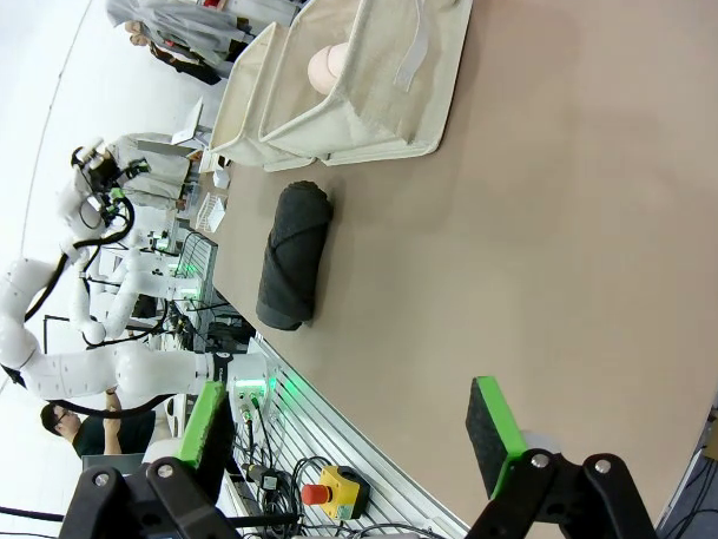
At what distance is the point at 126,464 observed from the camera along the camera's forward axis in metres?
1.133

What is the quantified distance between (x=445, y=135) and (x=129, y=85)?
5.082m

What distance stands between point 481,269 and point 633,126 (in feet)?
0.581

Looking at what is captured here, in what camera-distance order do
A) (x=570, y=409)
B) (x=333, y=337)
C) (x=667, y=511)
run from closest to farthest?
(x=667, y=511) → (x=570, y=409) → (x=333, y=337)

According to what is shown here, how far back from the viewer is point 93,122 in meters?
3.986

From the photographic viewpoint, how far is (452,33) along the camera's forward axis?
0.415 meters

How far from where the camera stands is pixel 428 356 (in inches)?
15.82

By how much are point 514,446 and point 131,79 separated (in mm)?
5410

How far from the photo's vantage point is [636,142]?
251mm

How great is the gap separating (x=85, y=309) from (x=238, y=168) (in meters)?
1.346

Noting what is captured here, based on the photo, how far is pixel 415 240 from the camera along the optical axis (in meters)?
0.446

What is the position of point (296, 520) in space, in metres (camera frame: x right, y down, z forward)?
(-0.128, 0.513, 0.764)

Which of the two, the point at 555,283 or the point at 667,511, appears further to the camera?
the point at 555,283

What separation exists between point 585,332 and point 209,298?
2.036 m

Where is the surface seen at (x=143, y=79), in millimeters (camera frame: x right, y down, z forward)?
(-2537, -2256, 4260)

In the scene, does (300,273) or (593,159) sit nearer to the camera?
(593,159)

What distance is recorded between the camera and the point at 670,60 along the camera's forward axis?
8.83 inches

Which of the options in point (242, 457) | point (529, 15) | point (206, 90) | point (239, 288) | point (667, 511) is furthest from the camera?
point (206, 90)

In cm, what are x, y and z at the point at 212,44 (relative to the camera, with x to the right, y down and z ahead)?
(-88.9, -138.1, 226.0)

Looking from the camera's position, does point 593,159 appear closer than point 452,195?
Yes

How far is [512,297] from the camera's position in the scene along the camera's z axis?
0.331m

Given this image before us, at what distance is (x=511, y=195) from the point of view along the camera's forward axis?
13.67 inches

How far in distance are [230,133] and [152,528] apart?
0.892 m
